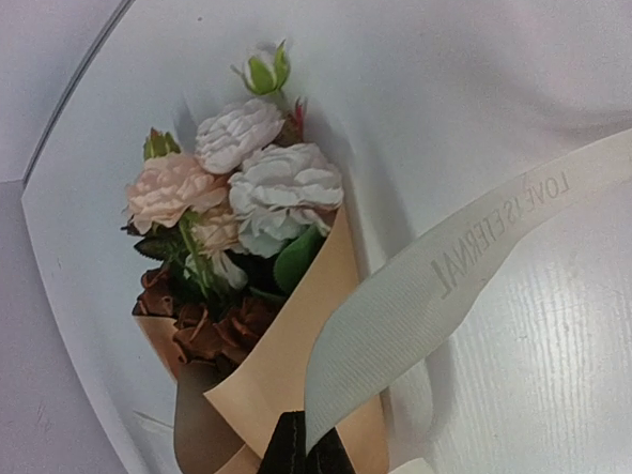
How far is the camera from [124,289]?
0.41 metres

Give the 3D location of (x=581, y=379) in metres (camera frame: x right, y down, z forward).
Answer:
(0.162, 0.085, 0.172)

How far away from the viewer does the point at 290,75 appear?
235 mm

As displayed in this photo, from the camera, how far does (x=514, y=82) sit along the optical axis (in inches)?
6.56

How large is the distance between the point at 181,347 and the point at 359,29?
23.6 cm

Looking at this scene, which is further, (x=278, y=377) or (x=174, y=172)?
(x=174, y=172)

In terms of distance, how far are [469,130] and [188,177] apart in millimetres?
164

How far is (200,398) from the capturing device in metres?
0.24

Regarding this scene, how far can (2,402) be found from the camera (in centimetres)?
47.4

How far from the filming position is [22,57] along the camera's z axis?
12.82 inches

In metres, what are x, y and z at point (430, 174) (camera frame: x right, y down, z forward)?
(0.066, -0.035, 0.202)

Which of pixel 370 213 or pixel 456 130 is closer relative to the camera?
pixel 456 130

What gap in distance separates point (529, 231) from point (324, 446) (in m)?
0.16

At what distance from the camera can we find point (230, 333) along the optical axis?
20.4 centimetres

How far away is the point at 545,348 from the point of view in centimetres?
18.3

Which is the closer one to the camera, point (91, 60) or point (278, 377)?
point (278, 377)

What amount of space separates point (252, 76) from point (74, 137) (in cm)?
35.2

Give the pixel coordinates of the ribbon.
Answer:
(450,264)
